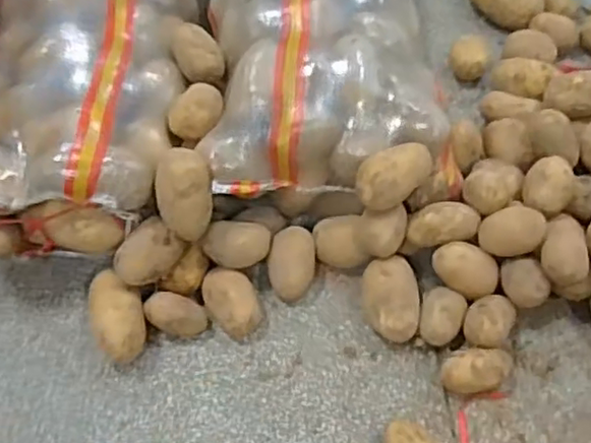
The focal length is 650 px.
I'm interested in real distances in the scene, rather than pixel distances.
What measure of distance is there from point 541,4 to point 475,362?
667 millimetres

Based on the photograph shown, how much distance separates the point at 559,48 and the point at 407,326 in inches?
23.46

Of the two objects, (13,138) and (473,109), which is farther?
(473,109)

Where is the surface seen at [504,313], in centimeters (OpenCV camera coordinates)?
(25.4, 11.2, 78.3)

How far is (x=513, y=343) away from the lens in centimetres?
82.3

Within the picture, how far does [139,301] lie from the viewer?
84.2cm

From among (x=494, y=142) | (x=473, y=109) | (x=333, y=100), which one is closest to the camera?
(x=333, y=100)

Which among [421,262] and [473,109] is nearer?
[421,262]

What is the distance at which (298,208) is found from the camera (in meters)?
0.897

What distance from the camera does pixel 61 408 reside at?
835mm

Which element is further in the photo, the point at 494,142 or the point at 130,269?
the point at 494,142

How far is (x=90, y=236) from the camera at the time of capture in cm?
83.5

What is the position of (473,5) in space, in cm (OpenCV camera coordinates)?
(32.0, -38.8, 117.2)

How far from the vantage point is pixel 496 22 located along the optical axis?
113.4cm

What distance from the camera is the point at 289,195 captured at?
87.8cm

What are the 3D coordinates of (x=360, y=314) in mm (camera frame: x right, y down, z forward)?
(87, 124, 864)

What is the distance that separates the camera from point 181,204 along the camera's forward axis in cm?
79.9

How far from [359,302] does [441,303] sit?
0.389 ft

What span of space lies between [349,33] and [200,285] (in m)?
0.391

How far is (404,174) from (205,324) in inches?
12.82

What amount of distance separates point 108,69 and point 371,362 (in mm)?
528

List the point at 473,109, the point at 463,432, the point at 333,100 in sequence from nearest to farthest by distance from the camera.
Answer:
the point at 463,432 → the point at 333,100 → the point at 473,109

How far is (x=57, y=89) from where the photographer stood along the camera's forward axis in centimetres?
85.3
